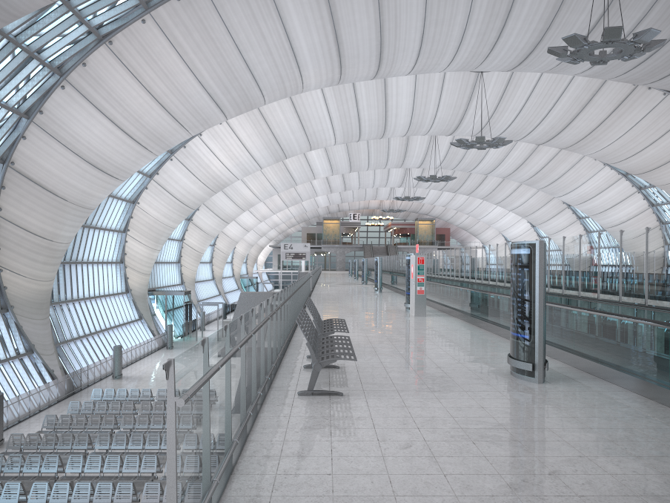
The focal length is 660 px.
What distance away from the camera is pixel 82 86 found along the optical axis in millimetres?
27150

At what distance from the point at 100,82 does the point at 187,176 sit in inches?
788

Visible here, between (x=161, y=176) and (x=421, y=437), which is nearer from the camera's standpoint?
(x=421, y=437)

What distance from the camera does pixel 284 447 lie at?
555cm

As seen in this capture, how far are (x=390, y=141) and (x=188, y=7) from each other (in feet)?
130

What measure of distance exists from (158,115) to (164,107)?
54cm

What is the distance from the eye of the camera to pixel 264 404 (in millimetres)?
7226

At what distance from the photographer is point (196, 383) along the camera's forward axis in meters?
3.63

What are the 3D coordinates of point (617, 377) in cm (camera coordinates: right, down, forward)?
(367, 164, 850)

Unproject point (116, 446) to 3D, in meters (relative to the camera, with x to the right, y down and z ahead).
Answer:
(-7.11, 6.34, 21.38)

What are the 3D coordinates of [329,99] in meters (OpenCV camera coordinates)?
(-0.38, -10.35, 45.11)

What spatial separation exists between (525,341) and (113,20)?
2234 cm

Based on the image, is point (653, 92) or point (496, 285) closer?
point (496, 285)

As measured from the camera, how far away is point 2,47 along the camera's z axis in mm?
22538

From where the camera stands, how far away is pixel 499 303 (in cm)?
1474

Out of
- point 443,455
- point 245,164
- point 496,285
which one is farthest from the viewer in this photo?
point 245,164

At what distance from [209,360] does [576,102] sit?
46239 mm

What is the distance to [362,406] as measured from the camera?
7139 mm

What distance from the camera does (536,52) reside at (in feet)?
106

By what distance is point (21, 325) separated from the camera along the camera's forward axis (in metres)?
31.2

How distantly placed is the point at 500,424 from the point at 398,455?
1506 mm

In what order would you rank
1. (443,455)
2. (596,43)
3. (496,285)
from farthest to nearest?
(596,43) → (496,285) → (443,455)

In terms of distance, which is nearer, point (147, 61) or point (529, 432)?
point (529, 432)
